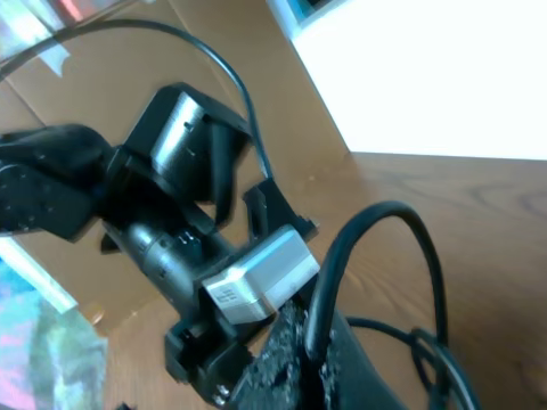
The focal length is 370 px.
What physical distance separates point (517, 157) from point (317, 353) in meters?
0.663

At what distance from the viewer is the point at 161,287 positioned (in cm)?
24.2

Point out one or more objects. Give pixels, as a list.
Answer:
- black cable (391, 210)

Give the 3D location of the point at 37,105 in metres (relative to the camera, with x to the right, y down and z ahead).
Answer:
(-0.501, -0.212, 0.813)

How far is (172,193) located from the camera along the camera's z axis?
245 mm

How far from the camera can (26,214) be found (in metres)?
0.232

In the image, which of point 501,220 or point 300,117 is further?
point 300,117

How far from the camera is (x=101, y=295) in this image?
0.916 metres

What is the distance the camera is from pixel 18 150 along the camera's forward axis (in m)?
0.223

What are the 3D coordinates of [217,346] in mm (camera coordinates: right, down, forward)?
(-31, 79, 207)

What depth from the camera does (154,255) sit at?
0.795 ft

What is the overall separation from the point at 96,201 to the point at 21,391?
922 mm

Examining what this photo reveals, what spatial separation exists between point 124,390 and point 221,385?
0.578m

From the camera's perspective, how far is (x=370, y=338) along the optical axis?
0.454 m

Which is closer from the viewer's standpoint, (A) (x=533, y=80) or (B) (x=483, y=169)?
(A) (x=533, y=80)

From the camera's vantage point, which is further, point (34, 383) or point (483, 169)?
point (34, 383)

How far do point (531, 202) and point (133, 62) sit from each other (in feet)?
2.746

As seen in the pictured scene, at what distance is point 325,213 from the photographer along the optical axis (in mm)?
824
